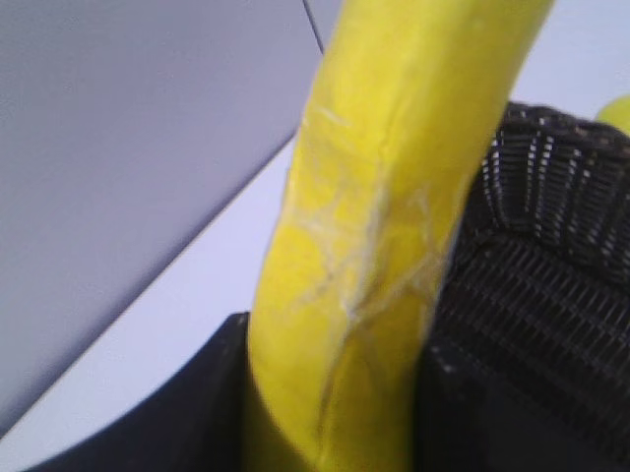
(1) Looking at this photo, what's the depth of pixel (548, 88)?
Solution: roughly 17.3 inches
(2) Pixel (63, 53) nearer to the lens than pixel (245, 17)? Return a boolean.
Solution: true
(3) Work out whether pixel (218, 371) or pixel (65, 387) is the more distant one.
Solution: pixel (65, 387)
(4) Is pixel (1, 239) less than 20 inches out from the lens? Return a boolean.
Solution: true
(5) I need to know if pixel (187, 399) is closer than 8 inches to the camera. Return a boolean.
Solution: true
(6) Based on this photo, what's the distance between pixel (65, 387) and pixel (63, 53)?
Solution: roughly 10.4 inches
